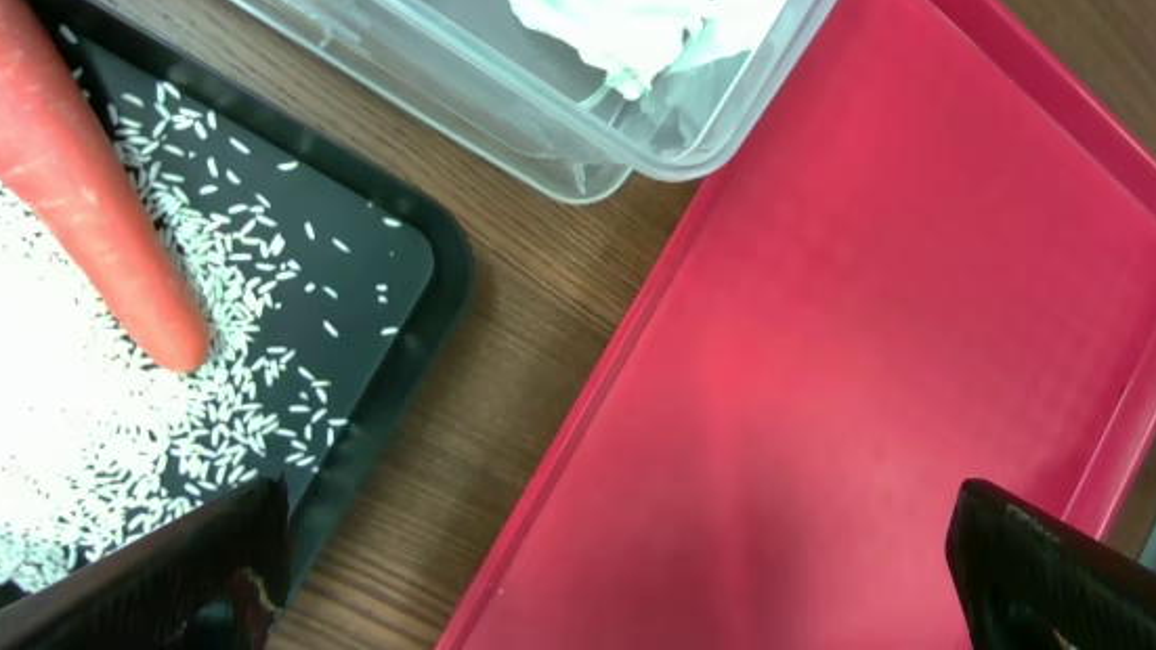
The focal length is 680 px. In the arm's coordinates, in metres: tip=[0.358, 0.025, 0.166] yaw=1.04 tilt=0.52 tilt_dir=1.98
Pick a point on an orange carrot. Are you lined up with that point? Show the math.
Orange carrot: at (28, 128)
Spot straight below the gripper: (475, 341)
Offset right in the image ≈ -0.127 m
Offset up in the image ≈ 0.068 m
Image right, in the arm's axes = (cos(yaw), sin(yaw)) = (cos(1.04), sin(1.04)) = (0.506, 0.862)
Image up, in the arm's axes = (-sin(yaw), cos(yaw)) = (-0.862, 0.506)
Move = offset right · image right + offset up · image up = -0.127 · (0.506, 0.862) + 0.068 · (-0.862, 0.506) = (-0.123, -0.075) m
Target = tip + move = (0.358, 0.025) + (-0.123, -0.075) = (0.235, -0.050) m
Length of the move = √((-0.123)² + (-0.075)²) = 0.144 m
Lined up (within 0.02 m)? 0.144 ≥ 0.02, so no
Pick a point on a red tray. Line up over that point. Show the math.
Red tray: at (919, 315)
Spot straight below the gripper: (475, 341)
Offset right in the image ≈ 0.210 m
Offset up in the image ≈ 0.005 m
Image right, in the arm's axes = (cos(yaw), sin(yaw)) = (cos(1.04), sin(1.04)) = (0.506, 0.862)
Image up, in the arm's axes = (-sin(yaw), cos(yaw)) = (-0.862, 0.506)
Move = offset right · image right + offset up · image up = 0.210 · (0.506, 0.862) + 0.005 · (-0.862, 0.506) = (0.102, 0.184) m
Target = tip + move = (0.358, 0.025) + (0.102, 0.184) = (0.460, 0.209) m
Length of the move = √(0.102² + 0.184²) = 0.210 m
Lined up to begin with (within 0.02 m)? 0.210 ≥ 0.02, so no
